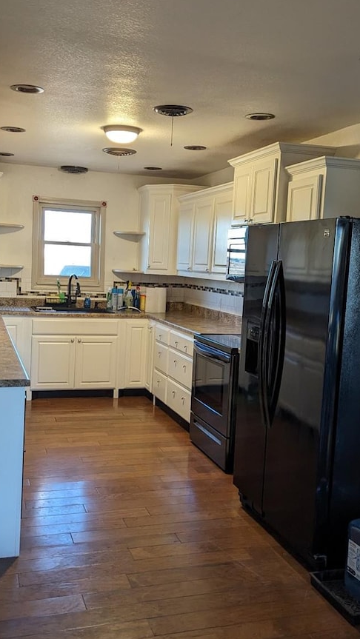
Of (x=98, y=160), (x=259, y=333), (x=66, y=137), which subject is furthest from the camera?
(x=98, y=160)

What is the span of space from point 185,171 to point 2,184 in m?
1.98

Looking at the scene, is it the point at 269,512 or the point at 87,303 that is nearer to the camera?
the point at 269,512

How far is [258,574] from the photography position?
9.34ft

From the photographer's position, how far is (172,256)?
21.1 ft

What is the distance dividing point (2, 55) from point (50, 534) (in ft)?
8.16

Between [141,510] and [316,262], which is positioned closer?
[316,262]

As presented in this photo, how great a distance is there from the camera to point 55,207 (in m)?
6.66

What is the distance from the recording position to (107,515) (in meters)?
3.38

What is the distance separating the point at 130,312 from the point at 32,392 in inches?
53.4

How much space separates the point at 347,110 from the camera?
363 cm

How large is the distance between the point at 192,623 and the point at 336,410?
113 cm

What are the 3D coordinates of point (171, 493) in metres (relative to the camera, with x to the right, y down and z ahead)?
(-0.05, 1.11, 3.76)

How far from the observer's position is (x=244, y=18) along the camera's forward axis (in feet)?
7.96

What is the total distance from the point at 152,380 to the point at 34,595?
3.62 metres

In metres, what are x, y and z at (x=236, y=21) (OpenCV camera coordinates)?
(0.23, -1.22, 2.45)

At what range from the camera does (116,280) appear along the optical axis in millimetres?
6992

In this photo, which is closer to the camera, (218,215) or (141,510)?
(141,510)

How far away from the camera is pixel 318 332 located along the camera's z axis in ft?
9.21

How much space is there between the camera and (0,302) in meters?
6.38

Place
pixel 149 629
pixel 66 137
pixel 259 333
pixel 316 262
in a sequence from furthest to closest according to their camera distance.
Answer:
pixel 66 137 → pixel 259 333 → pixel 316 262 → pixel 149 629

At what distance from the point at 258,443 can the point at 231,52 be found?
6.74ft

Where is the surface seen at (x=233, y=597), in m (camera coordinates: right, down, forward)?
(0.24, 1.25, 2.63)
